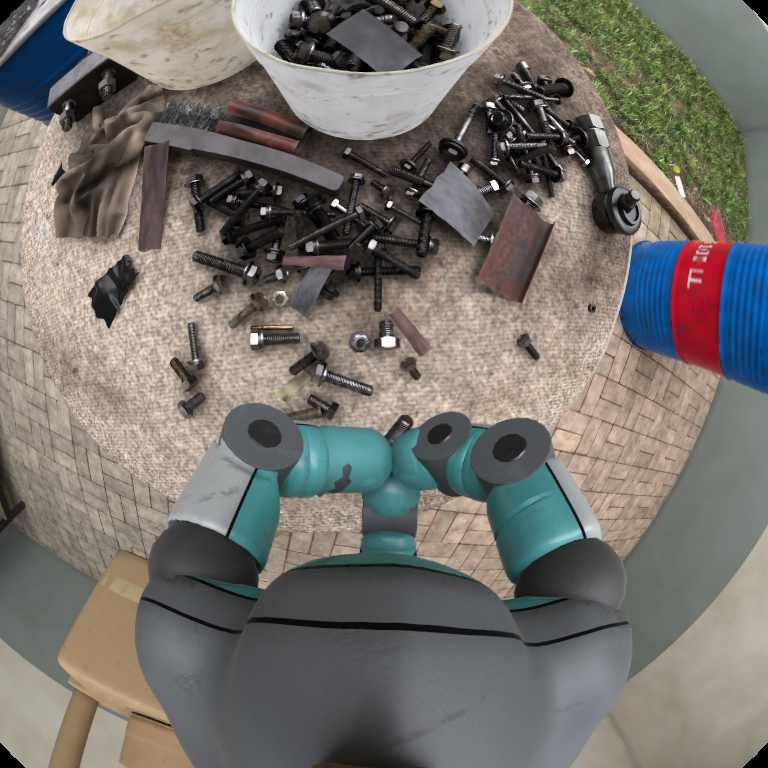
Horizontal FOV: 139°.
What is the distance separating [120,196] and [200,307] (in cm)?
11.7

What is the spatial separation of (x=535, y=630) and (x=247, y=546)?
0.181 ft

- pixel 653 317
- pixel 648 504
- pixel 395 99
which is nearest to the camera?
pixel 395 99

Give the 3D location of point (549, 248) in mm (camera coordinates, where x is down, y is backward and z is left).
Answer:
(-104, -205, -127)

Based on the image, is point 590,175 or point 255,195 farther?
point 590,175

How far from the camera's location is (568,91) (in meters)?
0.152

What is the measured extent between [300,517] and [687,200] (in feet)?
7.723

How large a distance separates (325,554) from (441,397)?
1.462 m

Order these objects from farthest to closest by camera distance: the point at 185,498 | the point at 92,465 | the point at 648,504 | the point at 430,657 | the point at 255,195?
the point at 648,504
the point at 92,465
the point at 255,195
the point at 185,498
the point at 430,657

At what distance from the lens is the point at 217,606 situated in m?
0.038

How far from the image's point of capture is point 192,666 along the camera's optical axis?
2.8 centimetres

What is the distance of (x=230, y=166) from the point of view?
6.36 inches

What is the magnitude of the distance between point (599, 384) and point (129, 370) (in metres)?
1.667

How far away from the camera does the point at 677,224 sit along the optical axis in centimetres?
108.6

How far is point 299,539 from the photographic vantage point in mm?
1341

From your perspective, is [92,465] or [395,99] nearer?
[395,99]

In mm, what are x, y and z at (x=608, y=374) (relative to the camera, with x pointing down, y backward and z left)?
(-47, -1295, -1110)

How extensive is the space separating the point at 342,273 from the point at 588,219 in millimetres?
208

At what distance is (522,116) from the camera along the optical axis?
0.532 feet

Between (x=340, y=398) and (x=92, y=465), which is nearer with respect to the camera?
(x=340, y=398)

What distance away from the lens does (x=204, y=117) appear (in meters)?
0.142

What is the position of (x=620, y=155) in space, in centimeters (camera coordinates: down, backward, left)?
(-21.5, -18.2, -22.2)

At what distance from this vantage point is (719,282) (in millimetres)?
618
